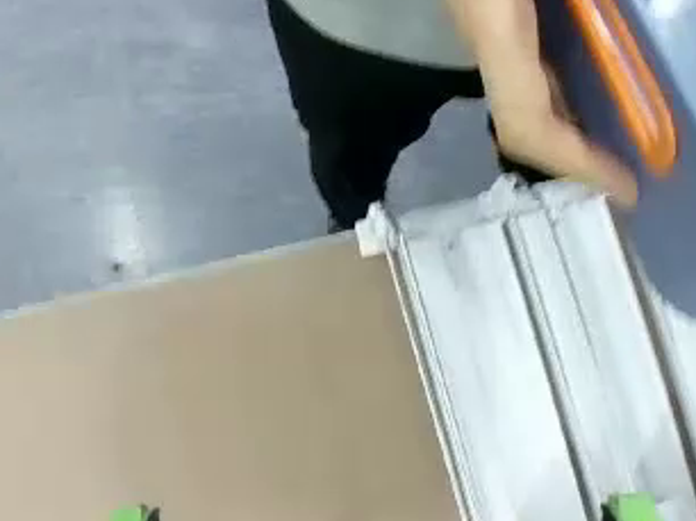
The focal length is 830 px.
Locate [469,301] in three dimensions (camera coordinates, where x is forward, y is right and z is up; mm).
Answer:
(474, 71, -24)

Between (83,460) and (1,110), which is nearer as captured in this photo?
(83,460)

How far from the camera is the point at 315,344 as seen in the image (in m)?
0.467

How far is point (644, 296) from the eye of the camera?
484mm

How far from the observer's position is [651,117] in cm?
22.9

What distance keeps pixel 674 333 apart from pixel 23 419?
393 mm

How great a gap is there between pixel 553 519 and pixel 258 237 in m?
1.014

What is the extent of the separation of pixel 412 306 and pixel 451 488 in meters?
0.107

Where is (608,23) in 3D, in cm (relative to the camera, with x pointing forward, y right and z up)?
(23.5, 7.9, 7.3)

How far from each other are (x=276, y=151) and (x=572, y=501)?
1083 mm

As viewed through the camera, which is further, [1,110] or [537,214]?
[1,110]

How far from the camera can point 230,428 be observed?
452 mm

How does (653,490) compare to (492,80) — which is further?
(653,490)

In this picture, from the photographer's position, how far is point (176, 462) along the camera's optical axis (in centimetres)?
44.5

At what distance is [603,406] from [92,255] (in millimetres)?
1087

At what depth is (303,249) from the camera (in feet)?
1.582

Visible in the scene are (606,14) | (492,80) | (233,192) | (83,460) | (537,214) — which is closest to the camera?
(606,14)

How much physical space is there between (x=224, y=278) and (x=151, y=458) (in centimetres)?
11.2

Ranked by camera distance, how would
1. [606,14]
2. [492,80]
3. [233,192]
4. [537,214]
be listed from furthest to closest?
[233,192] → [537,214] → [492,80] → [606,14]

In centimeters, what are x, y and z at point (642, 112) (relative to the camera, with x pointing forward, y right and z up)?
(23.1, 8.8, 4.4)

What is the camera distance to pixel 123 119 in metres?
1.437

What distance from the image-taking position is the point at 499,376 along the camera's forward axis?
1.523ft

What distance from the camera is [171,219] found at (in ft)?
4.582
